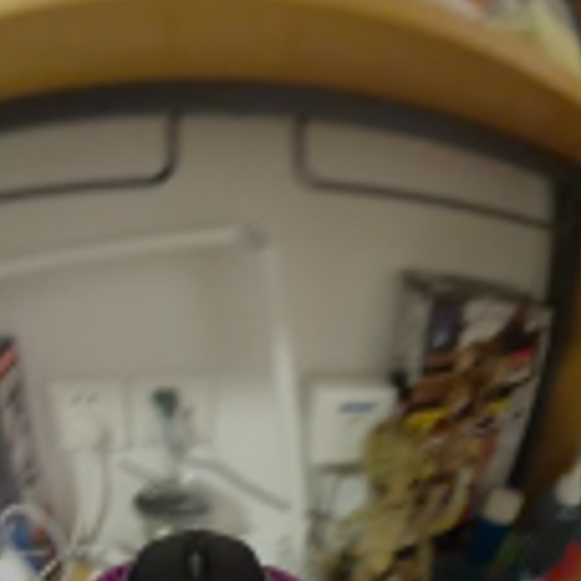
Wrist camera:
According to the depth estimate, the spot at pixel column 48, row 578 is 40.3 centimetres from the camera.
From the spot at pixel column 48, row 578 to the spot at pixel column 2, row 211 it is 44.3 centimetres.
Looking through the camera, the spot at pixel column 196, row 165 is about 41.5 centimetres away.
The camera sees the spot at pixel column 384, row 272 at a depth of 48.6 centimetres.
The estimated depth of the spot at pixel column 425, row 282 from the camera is 45.5 centimetres.
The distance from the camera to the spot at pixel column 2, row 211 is 37.7 centimetres.
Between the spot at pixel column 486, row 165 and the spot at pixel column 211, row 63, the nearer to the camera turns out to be the spot at pixel column 211, row 63.
